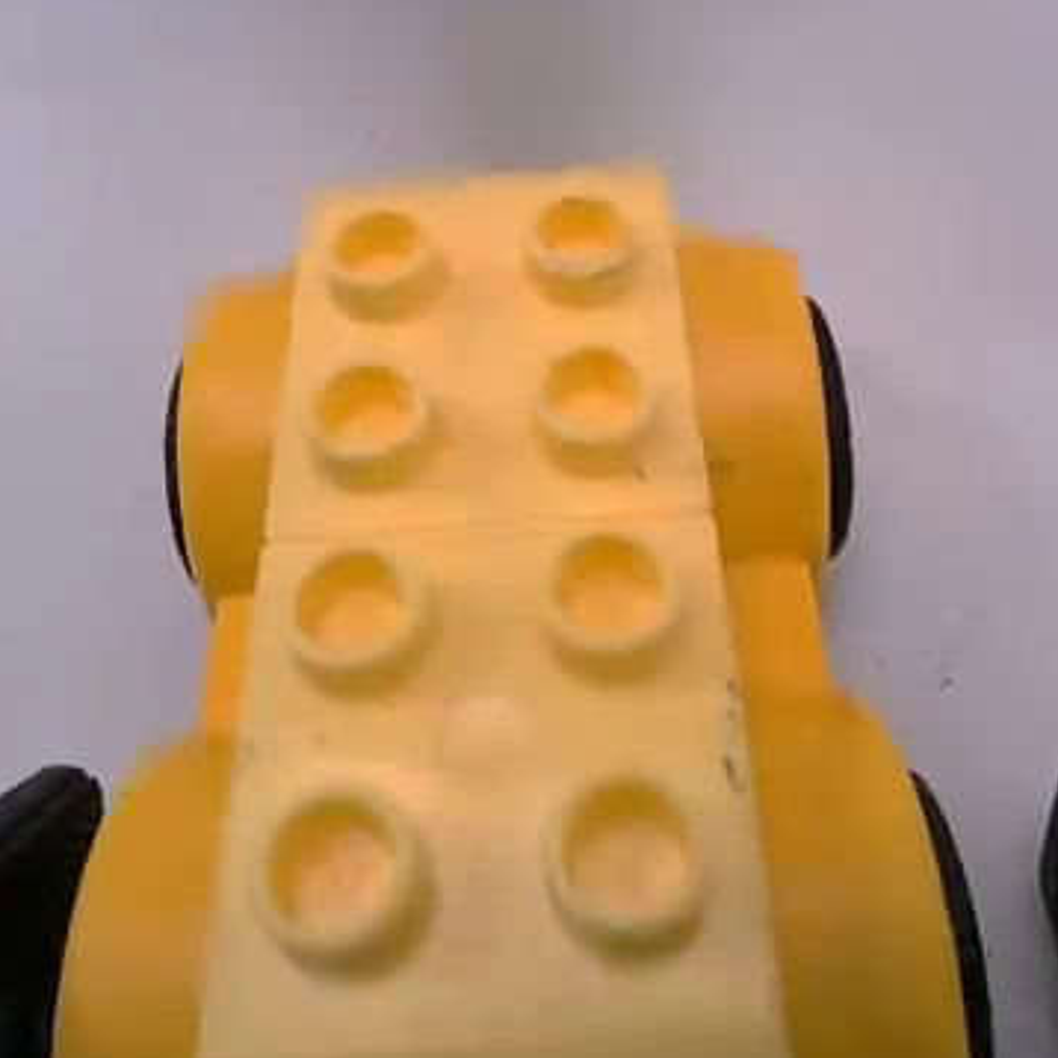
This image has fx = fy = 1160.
width of the pale yellow block at 486,359 in scene ... 3.1 centimeters
the pale yellow block at 486,359 depth (from camera) ... 9.1 centimeters
